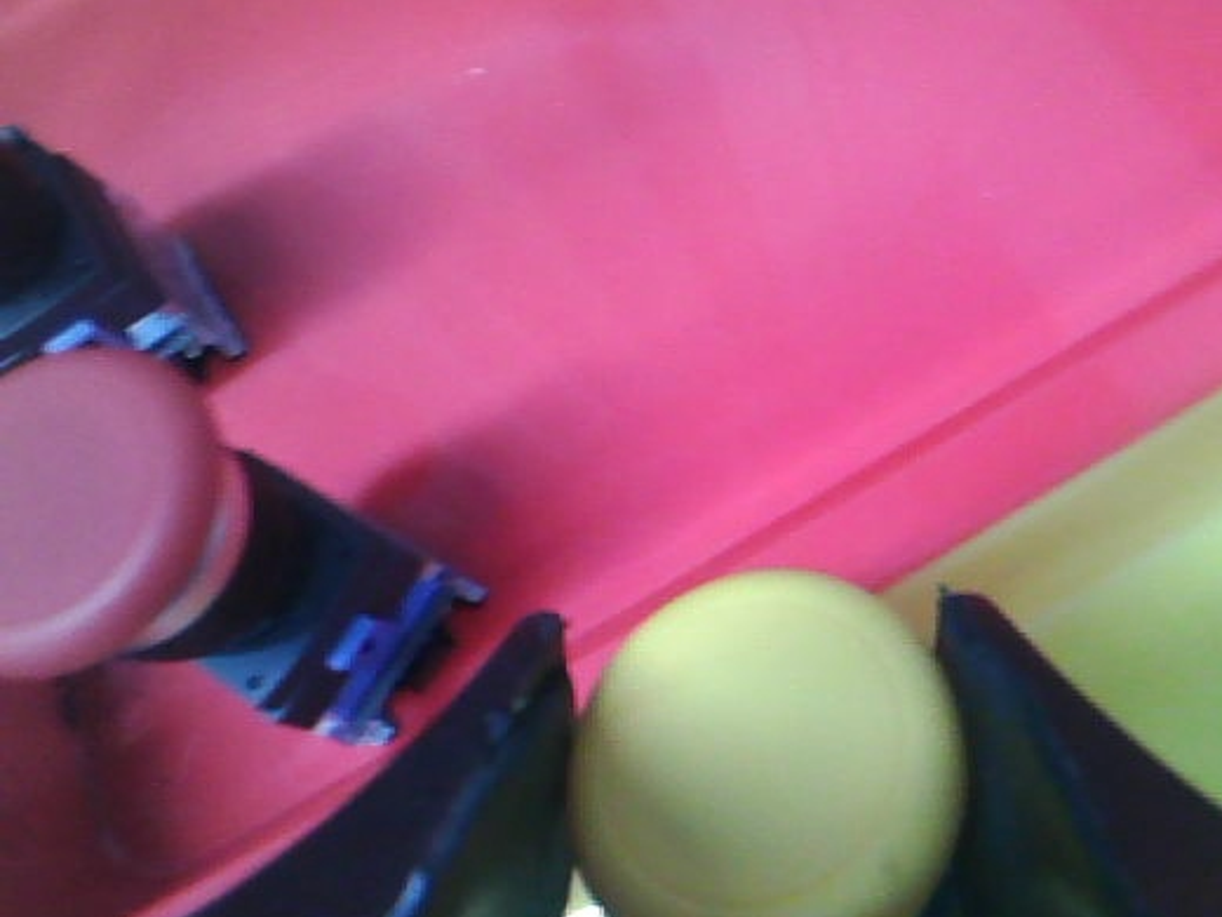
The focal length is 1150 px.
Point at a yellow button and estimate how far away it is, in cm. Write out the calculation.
Position in the image: (769, 772)
Edge pixels: (572, 771), (962, 771)
Span in pixels = 962 - 572 = 390 px
True span ≈ 3.3 cm
Distance from the camera = focal length · true span / span in pixels = 1150 · 3.3 / 390 = 9.7 cm
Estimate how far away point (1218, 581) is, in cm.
18.2
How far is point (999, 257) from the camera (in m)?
0.208
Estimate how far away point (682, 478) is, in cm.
20.2
